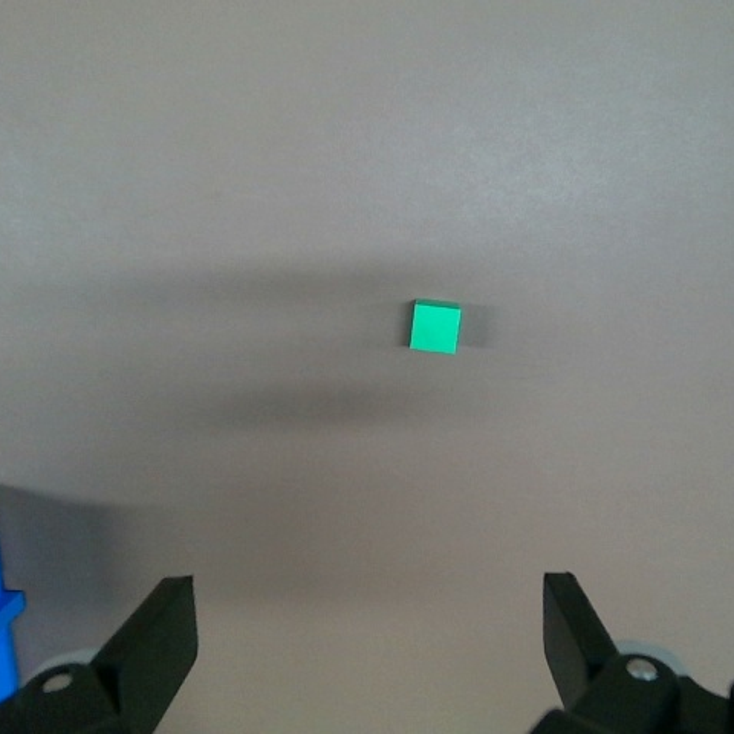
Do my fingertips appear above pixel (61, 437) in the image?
No.
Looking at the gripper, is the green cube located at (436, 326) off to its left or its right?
Right.
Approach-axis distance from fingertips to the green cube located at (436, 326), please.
300 millimeters.
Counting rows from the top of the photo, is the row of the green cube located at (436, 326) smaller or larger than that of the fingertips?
Smaller.
